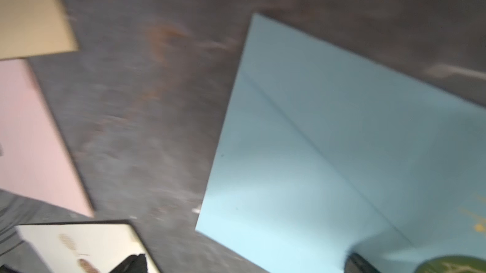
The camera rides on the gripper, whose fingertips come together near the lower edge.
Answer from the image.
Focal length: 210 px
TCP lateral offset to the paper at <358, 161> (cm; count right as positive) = 4.1
